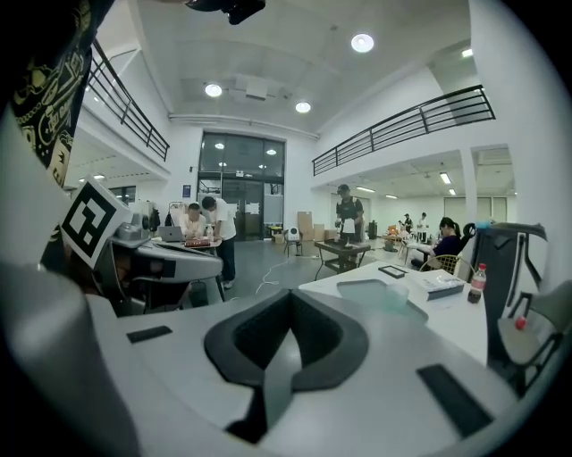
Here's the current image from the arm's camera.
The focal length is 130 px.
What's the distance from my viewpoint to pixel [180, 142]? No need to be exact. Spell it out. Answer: twelve feet
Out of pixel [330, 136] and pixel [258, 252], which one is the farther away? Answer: pixel [330, 136]
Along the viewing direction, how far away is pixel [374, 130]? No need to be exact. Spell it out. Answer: ten feet
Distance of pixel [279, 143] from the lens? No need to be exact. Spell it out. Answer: eighteen feet
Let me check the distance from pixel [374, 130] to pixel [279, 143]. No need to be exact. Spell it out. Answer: thirteen feet
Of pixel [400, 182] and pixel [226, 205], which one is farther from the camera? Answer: pixel [400, 182]
